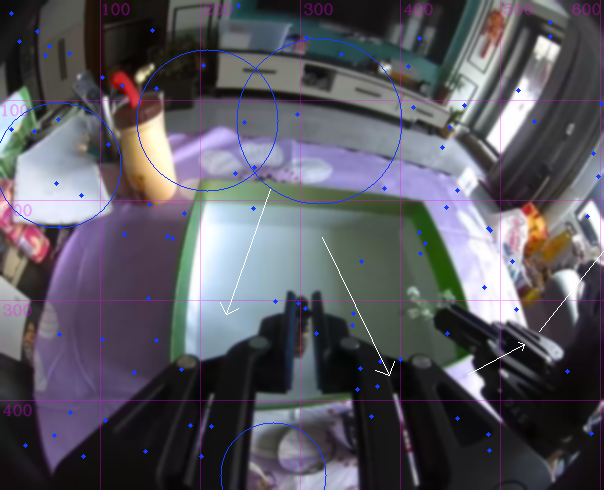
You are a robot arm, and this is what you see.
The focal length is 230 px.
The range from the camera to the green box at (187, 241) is 17.9cm.
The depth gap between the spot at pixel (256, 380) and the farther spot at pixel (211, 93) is 131.7cm.
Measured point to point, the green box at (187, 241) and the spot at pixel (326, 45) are 199.3cm apart.
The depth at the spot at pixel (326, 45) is 134.1cm.
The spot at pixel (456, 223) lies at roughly 39.4cm from the camera.
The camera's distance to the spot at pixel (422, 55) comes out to 134.1cm.
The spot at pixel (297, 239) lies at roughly 28.6cm from the camera.
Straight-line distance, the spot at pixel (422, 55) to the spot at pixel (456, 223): 205.5cm.
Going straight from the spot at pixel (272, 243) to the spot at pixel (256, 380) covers 21.5cm.
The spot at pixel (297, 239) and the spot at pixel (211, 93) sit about 172.3cm from each other.
